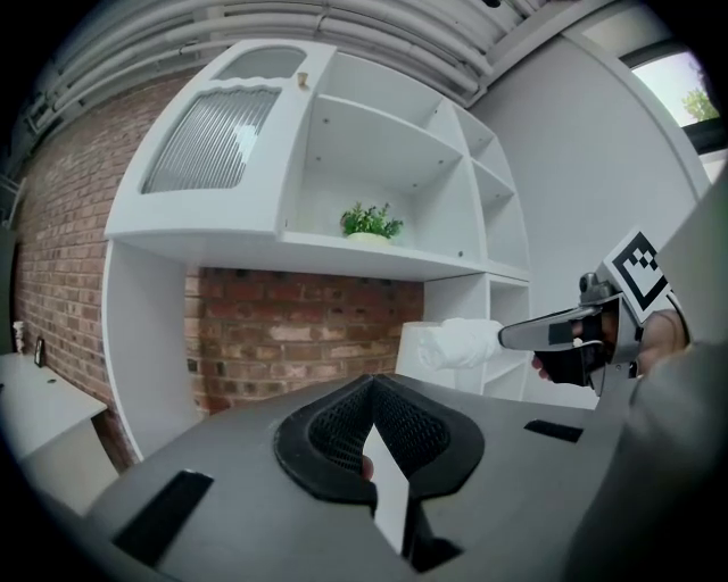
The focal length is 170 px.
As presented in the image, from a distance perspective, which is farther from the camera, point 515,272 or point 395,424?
point 515,272

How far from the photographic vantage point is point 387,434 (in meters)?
0.08

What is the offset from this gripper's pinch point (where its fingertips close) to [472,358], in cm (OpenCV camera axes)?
(9.3, 1.4, 3.7)

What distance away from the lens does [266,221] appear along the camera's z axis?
0.17 m

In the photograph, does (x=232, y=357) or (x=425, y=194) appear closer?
(x=232, y=357)

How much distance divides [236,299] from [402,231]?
0.55m

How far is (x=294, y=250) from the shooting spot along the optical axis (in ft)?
0.77

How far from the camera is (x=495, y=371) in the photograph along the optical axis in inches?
14.21

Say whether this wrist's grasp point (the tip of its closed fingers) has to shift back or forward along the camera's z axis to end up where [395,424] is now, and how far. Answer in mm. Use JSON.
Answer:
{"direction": "back", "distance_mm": 34}

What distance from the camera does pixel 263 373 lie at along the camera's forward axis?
43.1 centimetres

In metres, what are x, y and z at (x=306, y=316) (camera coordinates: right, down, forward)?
(-0.182, 0.080, 0.488)

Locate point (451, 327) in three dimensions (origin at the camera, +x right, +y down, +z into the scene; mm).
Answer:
(83, 39, 163)

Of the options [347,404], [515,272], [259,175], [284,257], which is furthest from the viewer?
[515,272]

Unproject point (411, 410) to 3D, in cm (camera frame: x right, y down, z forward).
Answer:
(1.9, 5.5, 6.8)

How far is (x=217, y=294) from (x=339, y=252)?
1.375ft

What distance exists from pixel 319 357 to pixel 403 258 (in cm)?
39.7

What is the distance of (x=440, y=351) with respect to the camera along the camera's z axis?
14.8 cm

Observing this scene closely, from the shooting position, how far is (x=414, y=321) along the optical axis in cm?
61.7

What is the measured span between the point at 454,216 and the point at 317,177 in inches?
15.84

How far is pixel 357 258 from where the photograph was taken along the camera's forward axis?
280 mm

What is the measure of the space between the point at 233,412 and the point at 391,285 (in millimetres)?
559

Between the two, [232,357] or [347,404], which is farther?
[232,357]

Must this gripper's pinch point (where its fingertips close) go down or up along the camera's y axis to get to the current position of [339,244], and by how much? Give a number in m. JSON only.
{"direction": "up", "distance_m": 0.113}

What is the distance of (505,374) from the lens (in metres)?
0.47

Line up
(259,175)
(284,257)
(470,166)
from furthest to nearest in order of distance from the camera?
(470,166) → (284,257) → (259,175)

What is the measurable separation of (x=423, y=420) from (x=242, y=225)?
0.23 m

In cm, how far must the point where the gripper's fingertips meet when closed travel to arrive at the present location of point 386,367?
51.0
